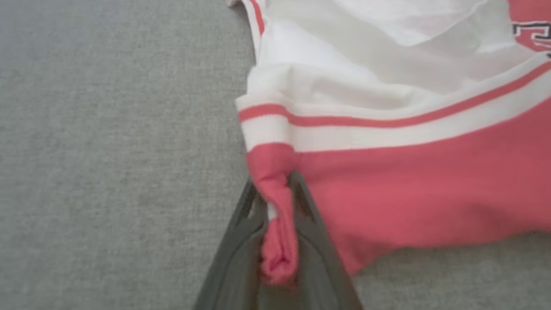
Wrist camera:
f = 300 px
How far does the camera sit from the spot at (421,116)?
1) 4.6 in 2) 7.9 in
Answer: 1
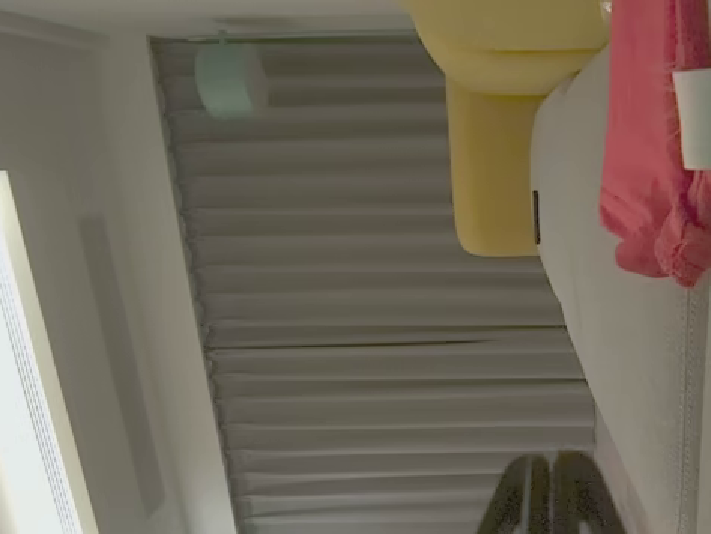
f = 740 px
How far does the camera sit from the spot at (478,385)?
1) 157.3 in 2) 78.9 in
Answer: 1
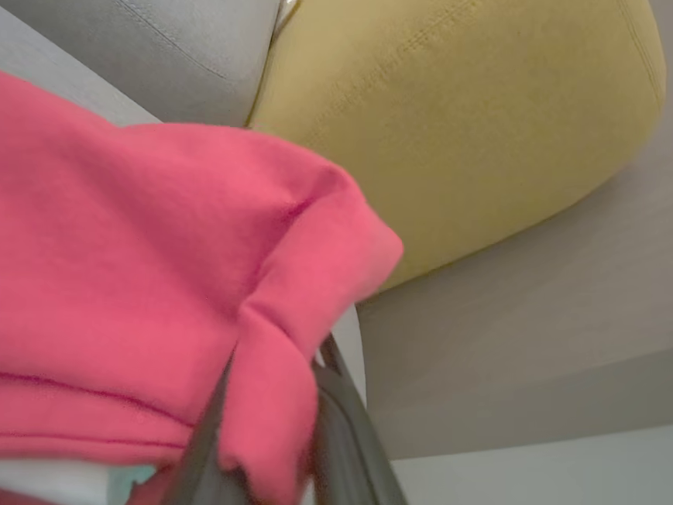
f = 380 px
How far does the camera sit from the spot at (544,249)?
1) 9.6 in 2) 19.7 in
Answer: 2
